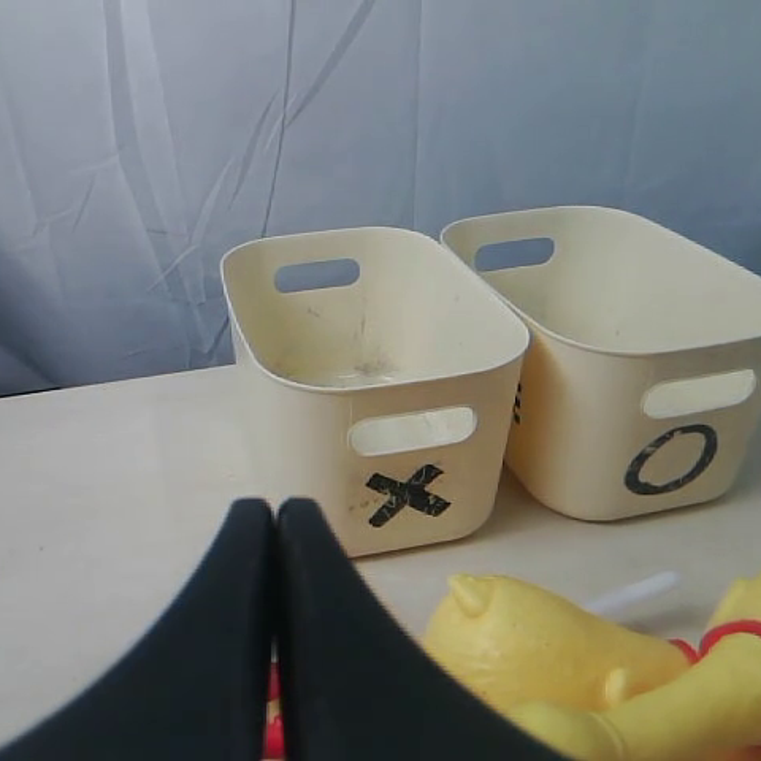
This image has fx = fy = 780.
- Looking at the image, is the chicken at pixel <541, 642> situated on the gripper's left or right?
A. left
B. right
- B
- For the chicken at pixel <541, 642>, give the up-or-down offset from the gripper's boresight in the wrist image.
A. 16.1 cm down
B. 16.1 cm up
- A
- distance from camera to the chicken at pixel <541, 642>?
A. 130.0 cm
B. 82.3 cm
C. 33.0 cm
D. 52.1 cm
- C
